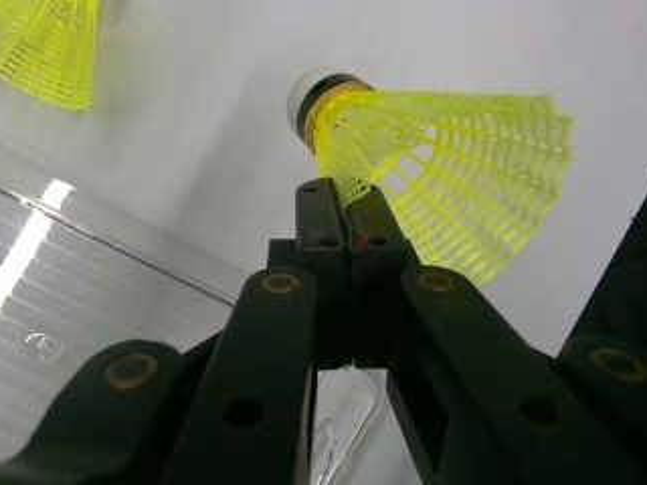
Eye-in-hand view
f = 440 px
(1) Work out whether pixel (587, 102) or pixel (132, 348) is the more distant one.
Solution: Pixel (587, 102) lies farther out.
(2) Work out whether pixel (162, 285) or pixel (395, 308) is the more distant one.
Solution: Pixel (162, 285) lies farther out.
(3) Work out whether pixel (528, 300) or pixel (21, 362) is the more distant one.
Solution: Pixel (528, 300) lies farther out.
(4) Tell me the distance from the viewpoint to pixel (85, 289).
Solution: Its depth is about 20.4cm.
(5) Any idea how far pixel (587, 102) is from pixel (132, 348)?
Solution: Somewhere around 25.2cm.
